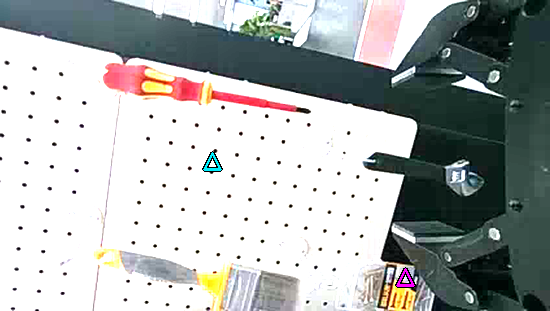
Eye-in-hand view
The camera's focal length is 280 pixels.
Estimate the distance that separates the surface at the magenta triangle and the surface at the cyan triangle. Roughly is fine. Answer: 28 centimetres
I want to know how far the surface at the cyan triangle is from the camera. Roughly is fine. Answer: 38 centimetres
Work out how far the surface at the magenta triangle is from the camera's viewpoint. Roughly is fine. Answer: 33 centimetres
